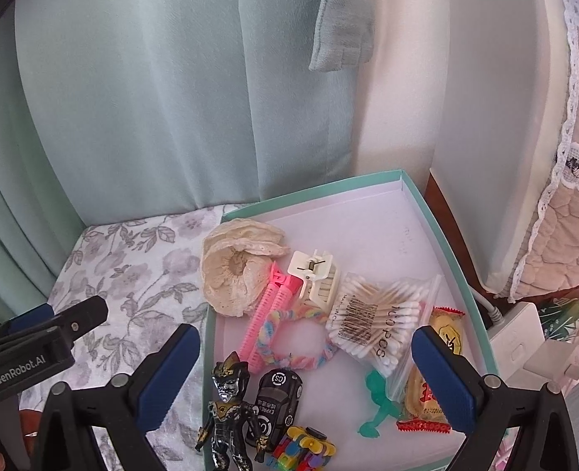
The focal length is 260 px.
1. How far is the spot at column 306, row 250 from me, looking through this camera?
Around 10.7 inches.
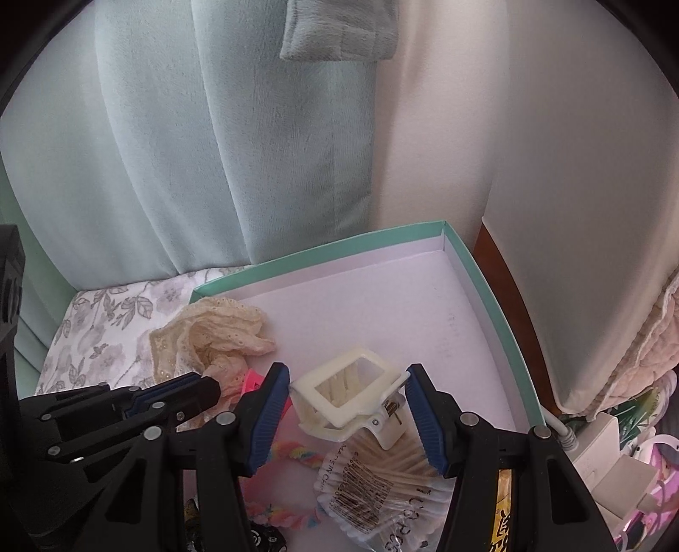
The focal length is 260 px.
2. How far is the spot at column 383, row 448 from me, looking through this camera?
Around 4.0 inches.
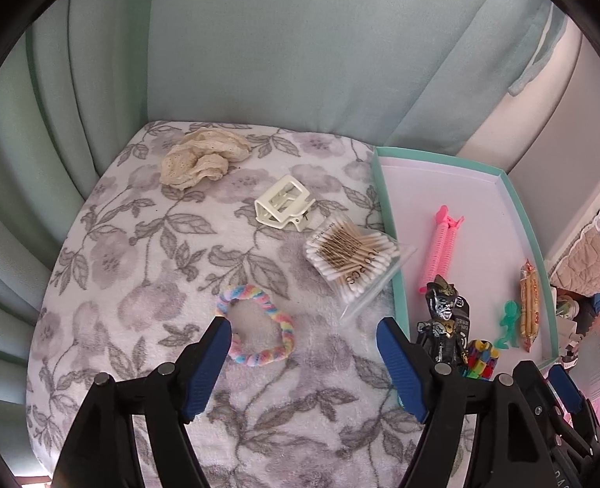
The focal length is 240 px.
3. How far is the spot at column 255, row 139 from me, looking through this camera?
Around 12.6 inches.
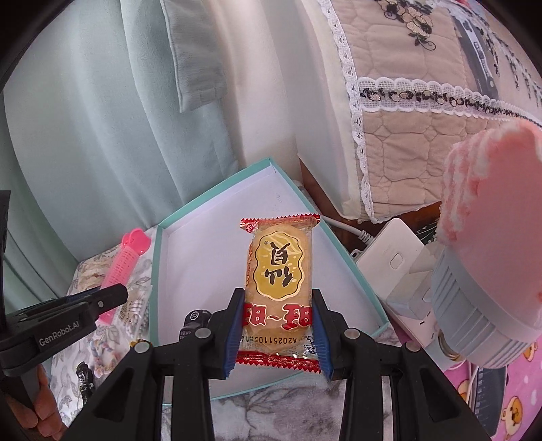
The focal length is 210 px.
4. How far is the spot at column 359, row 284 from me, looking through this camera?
Around 6.5 inches.
